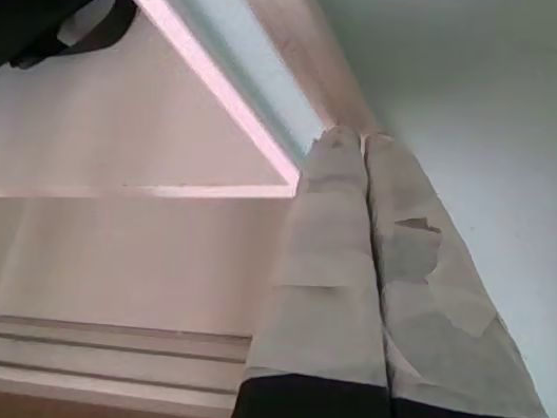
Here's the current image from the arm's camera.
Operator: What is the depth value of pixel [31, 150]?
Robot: I'd say 54.4 centimetres.
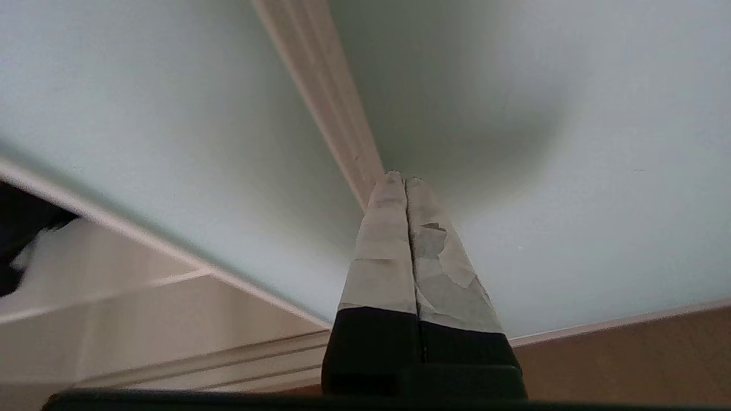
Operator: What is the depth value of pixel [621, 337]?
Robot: I'd say 79.7 centimetres.
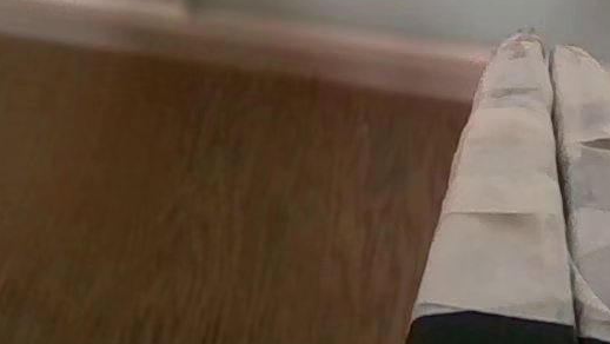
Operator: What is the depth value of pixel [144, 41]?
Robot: I'd say 86.7 centimetres.
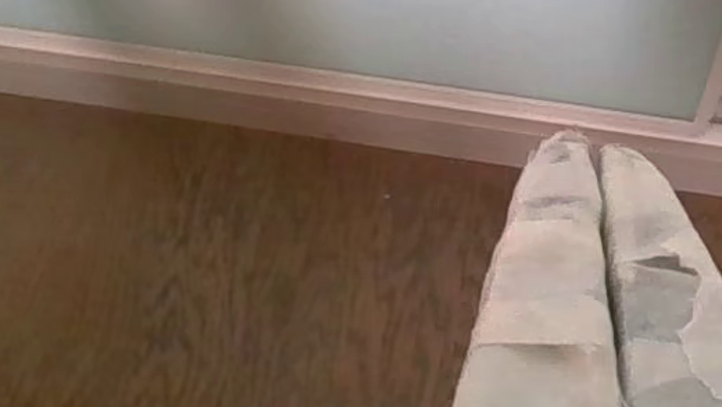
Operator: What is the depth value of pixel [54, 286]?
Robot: I'd say 82.9 centimetres.
